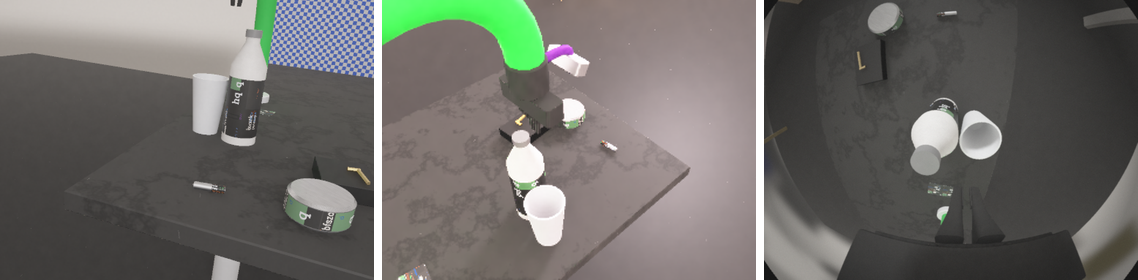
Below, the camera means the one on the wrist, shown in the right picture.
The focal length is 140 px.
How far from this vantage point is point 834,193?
5.765 ft

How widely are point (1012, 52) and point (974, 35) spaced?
0.097 meters

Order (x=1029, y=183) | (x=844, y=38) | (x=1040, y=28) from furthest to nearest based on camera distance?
(x=1029, y=183), (x=1040, y=28), (x=844, y=38)

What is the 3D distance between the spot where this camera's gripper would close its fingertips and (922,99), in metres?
0.265

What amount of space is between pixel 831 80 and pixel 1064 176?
2.236 m

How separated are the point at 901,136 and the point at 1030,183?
62.05 inches

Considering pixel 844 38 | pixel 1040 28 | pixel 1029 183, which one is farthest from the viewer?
pixel 1029 183

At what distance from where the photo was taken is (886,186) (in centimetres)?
45.0

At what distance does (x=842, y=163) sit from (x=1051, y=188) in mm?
2127

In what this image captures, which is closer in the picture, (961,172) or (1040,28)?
(961,172)

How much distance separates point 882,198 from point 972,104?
49.6 centimetres

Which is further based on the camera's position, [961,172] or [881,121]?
[961,172]

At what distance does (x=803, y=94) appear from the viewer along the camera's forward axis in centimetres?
99.4

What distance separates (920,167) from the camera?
137 millimetres

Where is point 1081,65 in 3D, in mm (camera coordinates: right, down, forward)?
(1284, -732, 776)

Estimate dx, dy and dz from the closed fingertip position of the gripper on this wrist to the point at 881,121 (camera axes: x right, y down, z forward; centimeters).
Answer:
(-20.2, -8.6, 24.4)

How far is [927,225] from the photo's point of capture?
0.549m

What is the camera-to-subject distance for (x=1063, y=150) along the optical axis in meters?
1.185

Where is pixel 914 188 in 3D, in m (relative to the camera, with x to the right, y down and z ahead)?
(-0.123, 0.170, 0.444)

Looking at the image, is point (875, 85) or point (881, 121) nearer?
point (875, 85)

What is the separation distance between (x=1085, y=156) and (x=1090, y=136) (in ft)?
0.987

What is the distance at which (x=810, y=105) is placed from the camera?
41.81 inches

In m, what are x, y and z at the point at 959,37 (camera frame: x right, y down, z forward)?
(0.019, -0.227, 0.248)

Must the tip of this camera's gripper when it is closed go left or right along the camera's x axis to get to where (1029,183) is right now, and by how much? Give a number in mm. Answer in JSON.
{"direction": "right", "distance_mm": 910}

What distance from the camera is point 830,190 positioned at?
5.697 feet

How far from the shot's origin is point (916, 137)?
0.537ft

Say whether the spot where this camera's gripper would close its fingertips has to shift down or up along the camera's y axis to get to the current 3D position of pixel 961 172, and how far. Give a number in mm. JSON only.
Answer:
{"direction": "down", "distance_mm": 60}
